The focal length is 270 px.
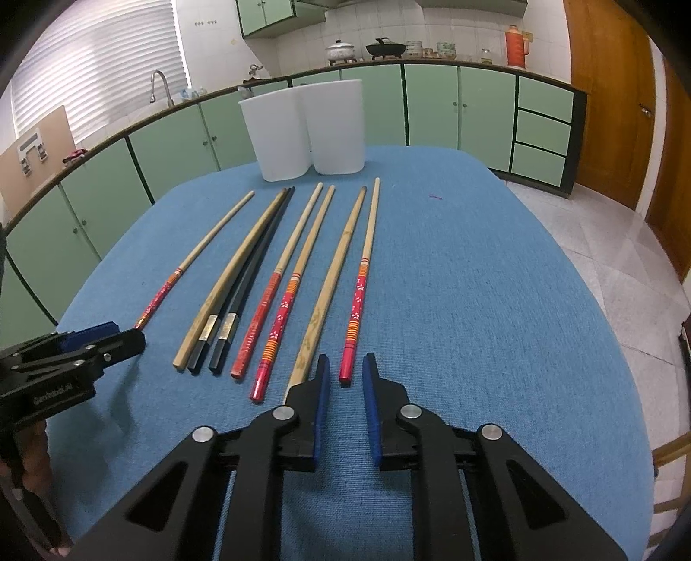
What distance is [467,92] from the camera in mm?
1143

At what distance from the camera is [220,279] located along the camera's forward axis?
0.184 metres

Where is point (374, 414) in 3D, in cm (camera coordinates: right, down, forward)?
(0.9, 3.9, 7.9)

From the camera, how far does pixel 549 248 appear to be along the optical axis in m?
0.173

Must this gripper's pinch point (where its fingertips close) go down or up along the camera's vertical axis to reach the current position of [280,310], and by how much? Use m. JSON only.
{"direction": "up", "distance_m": 0.027}

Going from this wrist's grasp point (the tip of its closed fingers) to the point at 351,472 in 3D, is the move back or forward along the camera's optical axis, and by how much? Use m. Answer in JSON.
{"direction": "back", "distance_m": 0.038}

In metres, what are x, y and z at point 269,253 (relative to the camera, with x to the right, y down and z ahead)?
(-0.061, -0.032, 0.206)

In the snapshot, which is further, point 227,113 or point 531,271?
point 227,113

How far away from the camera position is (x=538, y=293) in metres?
0.143

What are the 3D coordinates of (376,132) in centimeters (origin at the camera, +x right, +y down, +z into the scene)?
(22.3, -117.7, 167.7)

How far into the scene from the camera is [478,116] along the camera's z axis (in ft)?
4.026

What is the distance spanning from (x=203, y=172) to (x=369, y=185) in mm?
1517

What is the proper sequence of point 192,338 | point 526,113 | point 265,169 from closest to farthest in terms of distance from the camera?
point 192,338
point 265,169
point 526,113

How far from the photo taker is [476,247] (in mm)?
183

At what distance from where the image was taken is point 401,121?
152.0 centimetres

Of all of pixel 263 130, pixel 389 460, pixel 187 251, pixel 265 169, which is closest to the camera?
pixel 389 460

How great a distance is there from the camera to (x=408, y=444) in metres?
0.064

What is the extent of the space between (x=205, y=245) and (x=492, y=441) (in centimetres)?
26.7

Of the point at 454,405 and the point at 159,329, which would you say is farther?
the point at 159,329

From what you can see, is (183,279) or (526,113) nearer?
(183,279)

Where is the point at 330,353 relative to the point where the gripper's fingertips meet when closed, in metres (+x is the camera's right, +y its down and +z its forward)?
(-0.009, -0.005, 0.006)

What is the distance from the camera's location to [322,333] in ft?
0.476

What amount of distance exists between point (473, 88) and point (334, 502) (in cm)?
184.8

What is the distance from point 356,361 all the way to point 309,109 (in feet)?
0.915

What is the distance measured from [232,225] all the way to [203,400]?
19.0 cm

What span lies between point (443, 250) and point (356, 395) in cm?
12.2

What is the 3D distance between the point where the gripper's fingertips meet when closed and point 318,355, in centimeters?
1.7
